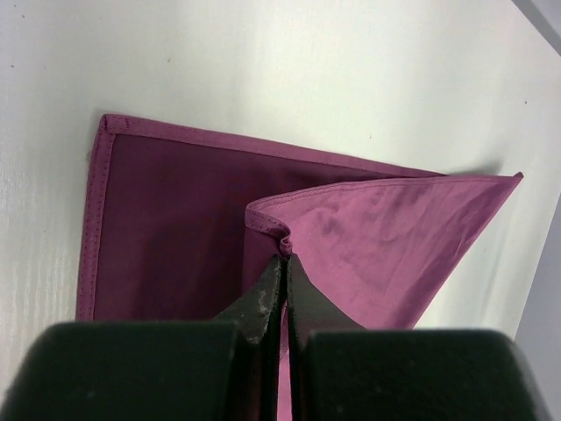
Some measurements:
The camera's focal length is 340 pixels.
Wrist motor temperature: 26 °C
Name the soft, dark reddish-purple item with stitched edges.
A cloth, possibly a napkin.

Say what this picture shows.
A gripper's dark fingers are at a fold of a maroon cloth that lies on a pale surface.

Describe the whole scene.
A maroon cloth with hemmed edges lies partly folded over on a pale, off-white surface. The black fingers of a gripper reach in from the bottom of the view and meet at the cloth's raised fold. A greyish area borders the pale surface at the right.

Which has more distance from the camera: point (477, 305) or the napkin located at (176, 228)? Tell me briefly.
It would be point (477, 305).

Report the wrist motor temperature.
The wrist motor temperature is 26 °C.

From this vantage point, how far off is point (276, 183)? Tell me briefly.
0.226 meters or so.

